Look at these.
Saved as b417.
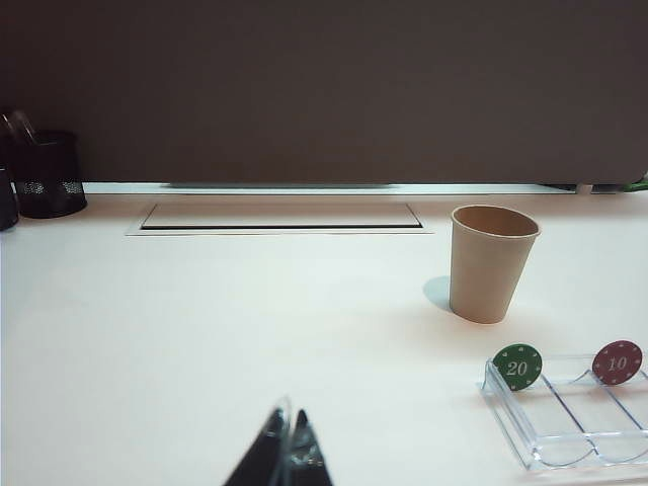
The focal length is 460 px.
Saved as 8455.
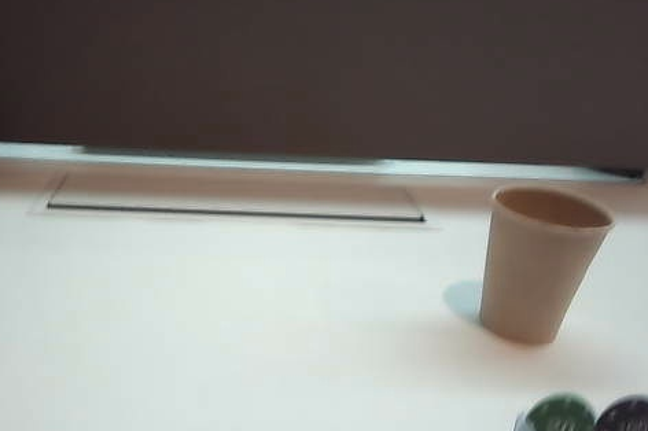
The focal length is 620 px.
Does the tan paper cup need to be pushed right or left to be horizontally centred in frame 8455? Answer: left
